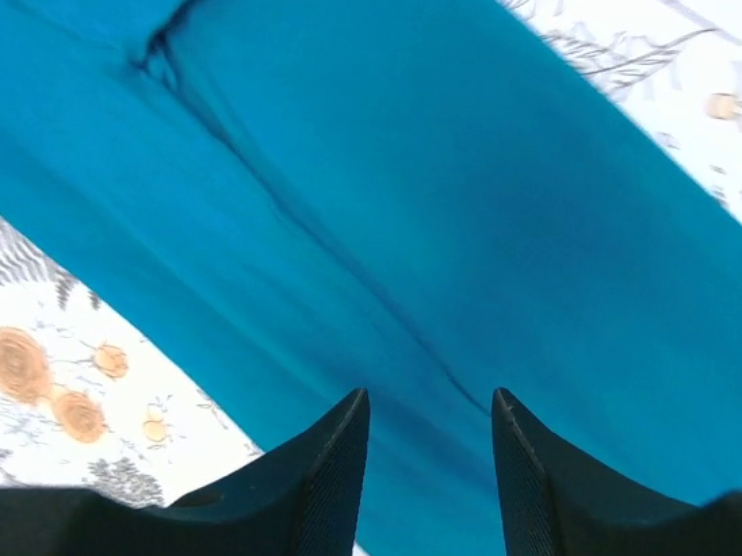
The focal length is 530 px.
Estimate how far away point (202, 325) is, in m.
0.233
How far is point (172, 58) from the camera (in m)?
0.204
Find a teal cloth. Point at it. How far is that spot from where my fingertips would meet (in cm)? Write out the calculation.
Where the fingertips would meet: pixel (428, 399), depth: about 14.9 cm
Teal cloth: pixel (332, 196), depth: about 20.6 cm
Ahead = object depth - fingertip depth = 20.6 - 14.9 = 5.7 cm
Right of the fingertips: about -3.8 cm
Down from the fingertips: about -7.1 cm
Straight-line distance = sqrt(ahead^2 + right^2 + down^2) = sqrt(5.7^2 + (-3.8)^2 + (-7.1)^2) = 9.9 cm
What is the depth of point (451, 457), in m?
0.225
